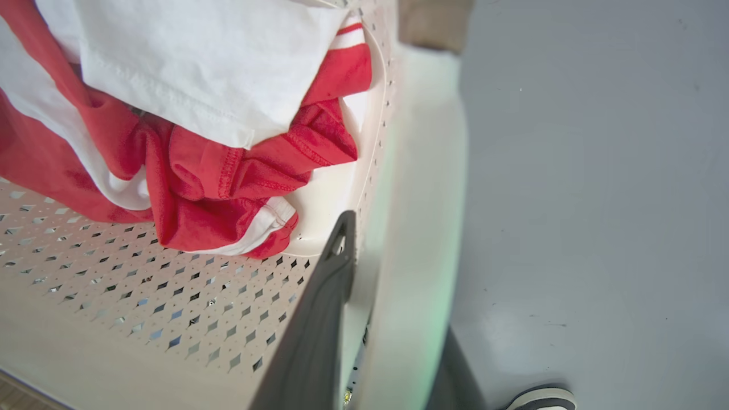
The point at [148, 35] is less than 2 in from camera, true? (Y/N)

N

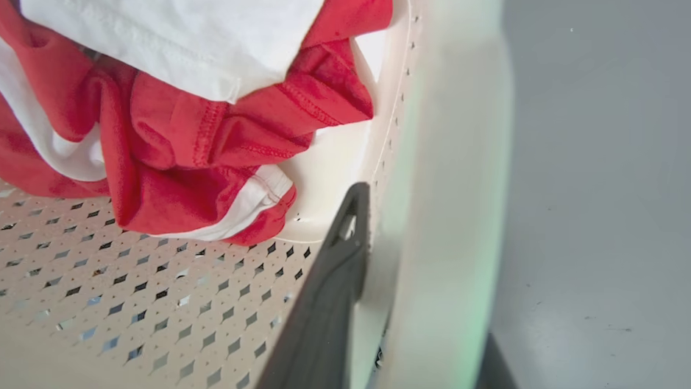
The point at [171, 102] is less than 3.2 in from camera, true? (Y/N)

N

